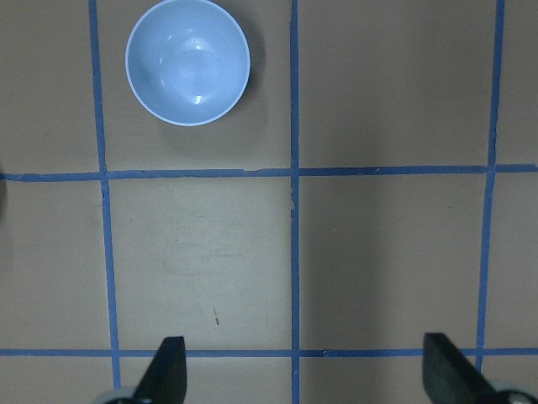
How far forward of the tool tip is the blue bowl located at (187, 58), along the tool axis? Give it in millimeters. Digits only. 327
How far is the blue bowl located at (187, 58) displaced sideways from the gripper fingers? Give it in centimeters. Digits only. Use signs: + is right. -11.4
